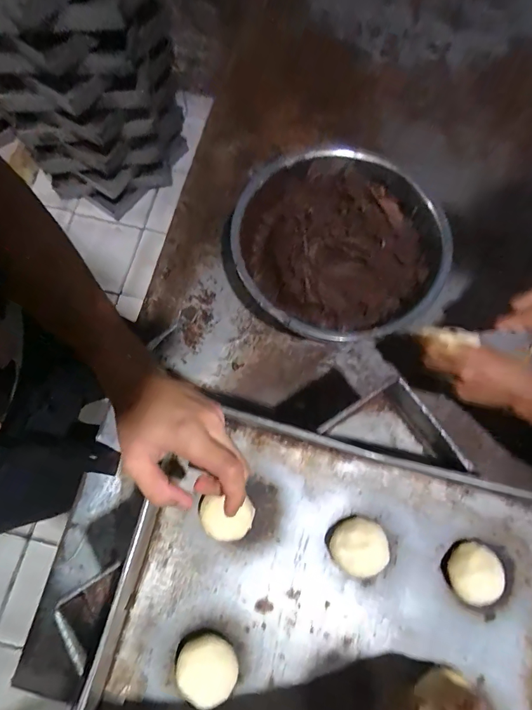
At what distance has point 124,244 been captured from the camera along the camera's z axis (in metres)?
1.750

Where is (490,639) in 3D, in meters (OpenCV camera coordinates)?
(0.227, 0.288, 0.399)

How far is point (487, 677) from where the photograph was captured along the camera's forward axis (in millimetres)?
392

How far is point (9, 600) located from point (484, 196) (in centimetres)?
188.3

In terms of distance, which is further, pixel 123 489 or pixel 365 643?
pixel 123 489

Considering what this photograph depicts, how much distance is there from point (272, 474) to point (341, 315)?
325 mm

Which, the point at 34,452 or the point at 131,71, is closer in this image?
the point at 34,452

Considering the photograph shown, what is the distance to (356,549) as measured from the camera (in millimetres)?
385

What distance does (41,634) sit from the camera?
0.579 metres

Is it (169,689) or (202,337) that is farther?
(202,337)

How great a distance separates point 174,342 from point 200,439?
17.56 inches

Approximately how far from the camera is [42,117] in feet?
4.759

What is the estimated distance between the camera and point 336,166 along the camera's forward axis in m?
0.733

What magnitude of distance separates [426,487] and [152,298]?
0.573 meters

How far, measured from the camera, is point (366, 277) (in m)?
0.672

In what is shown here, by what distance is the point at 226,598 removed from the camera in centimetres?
39.9

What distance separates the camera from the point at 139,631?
1.266 ft

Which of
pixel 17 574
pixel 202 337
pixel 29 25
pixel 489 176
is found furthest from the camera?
pixel 17 574

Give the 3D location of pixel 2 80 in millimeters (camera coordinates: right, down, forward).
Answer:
(-834, -863, 1297)

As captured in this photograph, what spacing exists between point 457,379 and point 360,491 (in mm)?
221

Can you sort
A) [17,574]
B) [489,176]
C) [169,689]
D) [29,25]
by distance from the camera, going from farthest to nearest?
[17,574], [29,25], [489,176], [169,689]

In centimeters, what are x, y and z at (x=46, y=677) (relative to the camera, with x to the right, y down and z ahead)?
(-31.9, 46.7, 56.3)

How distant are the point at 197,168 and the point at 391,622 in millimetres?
822
